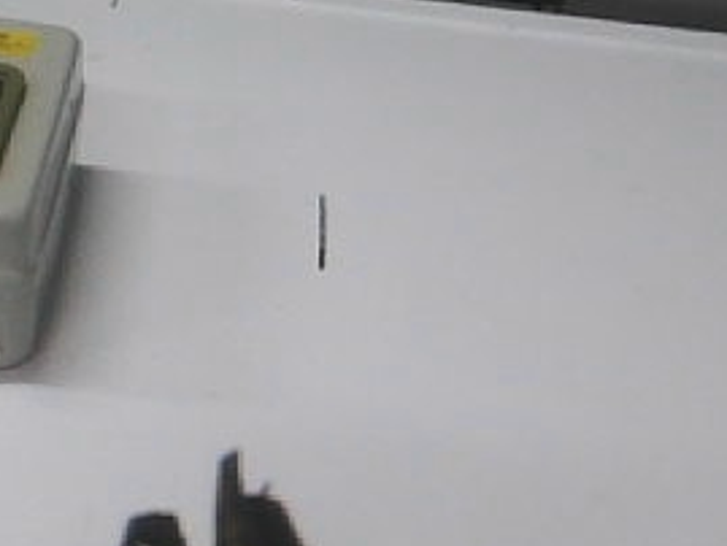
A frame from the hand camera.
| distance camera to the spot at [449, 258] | 40cm |
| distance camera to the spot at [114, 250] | 38cm |
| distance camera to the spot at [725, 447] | 36cm |
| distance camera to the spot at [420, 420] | 34cm |
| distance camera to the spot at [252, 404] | 34cm |
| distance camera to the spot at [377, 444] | 33cm |
